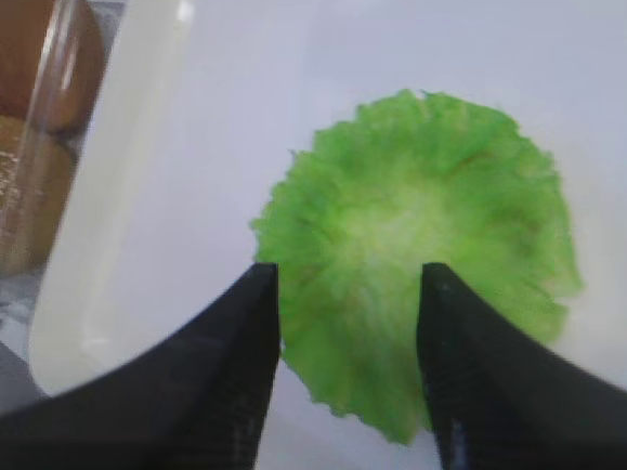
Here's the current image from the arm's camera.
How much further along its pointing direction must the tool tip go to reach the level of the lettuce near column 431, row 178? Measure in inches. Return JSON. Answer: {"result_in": 2.6}
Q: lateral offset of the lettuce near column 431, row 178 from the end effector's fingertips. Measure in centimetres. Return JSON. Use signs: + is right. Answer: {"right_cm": 2.9}
